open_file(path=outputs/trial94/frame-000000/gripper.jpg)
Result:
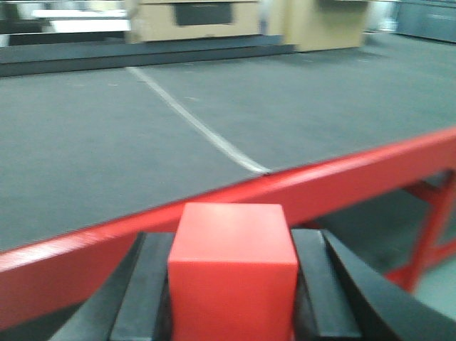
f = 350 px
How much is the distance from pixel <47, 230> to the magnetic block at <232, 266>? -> 0.466 m
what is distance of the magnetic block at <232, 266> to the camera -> 0.089 m
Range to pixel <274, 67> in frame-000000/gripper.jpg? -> 1.369 m
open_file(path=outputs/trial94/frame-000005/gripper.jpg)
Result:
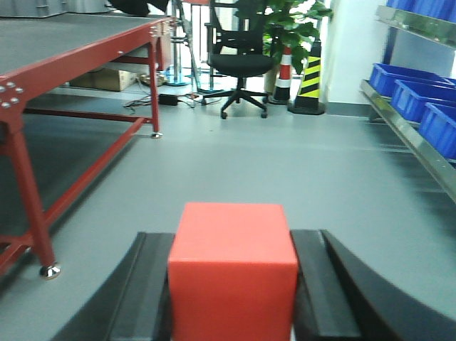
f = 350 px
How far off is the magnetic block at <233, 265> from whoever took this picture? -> 0.089 m
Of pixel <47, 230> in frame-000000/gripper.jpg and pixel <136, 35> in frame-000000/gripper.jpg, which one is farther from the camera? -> Pixel <136, 35> in frame-000000/gripper.jpg
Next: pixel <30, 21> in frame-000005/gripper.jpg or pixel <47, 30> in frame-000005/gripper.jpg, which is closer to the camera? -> Pixel <47, 30> in frame-000005/gripper.jpg
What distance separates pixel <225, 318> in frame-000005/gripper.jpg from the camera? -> 0.094 m
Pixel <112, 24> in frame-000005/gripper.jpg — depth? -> 2.147 m
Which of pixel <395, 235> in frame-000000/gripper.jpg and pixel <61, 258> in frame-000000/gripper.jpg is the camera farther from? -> Pixel <395, 235> in frame-000000/gripper.jpg
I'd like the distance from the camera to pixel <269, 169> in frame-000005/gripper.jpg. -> 2.203 m
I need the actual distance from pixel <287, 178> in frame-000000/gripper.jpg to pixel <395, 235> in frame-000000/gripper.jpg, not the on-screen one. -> 1.344 m
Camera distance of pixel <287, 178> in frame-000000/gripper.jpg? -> 0.624 m
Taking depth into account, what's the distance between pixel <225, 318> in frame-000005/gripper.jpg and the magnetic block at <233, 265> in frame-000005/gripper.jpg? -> 0.016 m
